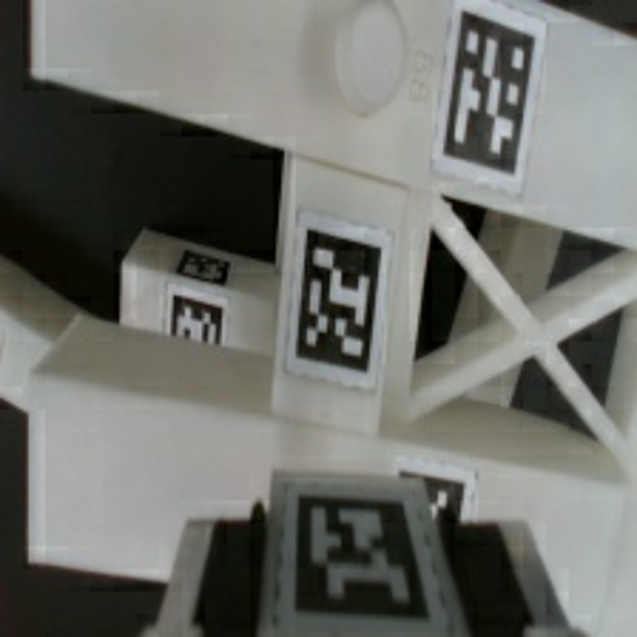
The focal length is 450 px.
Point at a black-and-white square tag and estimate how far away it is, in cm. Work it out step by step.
Position in the image: (493, 52)
Edge pixels: (445, 88), (535, 100)
Size in the image = sqrt((535 - 445)^2 + (100 - 88)^2) = 91 px
Real size ≈ 2.5 cm
Distance from the camera = focal length * real size / size in the image = 450 * 2.5 / 91 = 12.4 cm
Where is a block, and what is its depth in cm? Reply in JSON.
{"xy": [172, 285], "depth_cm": 18.4}
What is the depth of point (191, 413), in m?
0.120
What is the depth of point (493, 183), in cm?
12.1
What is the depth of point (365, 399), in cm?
12.5
